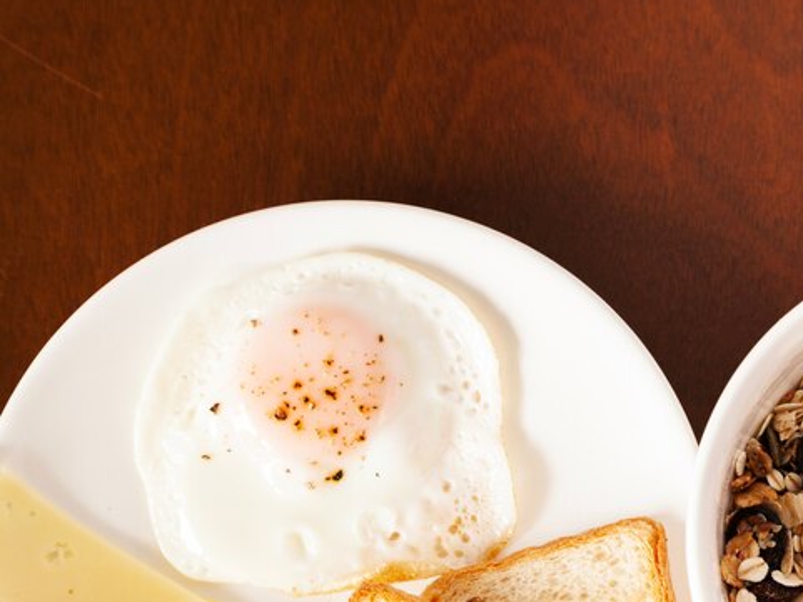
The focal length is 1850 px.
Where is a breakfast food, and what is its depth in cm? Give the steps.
Pixel: (326, 429)
Opposite edges: (136, 449), (499, 412)
Span in pixels = sqrt((499 - 136)**2 + (449 - 412)**2) = 365 px
Physical span ~ 10.5 cm
Depth = focal length * physical span / span in pixels = 1850 * 10.5 / 365 = 53.2 cm
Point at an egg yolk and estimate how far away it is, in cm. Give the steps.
Pixel: (314, 384)
Opposite edges: (301, 309), (331, 481)
Span in pixels = sqrt((331 - 301)**2 + (481 - 309)**2) = 175 px
Physical span ~ 4.9 cm
Depth = focal length * physical span / span in pixels = 1850 * 4.9 / 175 = 51.8 cm
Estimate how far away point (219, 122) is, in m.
0.54
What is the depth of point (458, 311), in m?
0.53
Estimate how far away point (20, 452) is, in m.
0.52
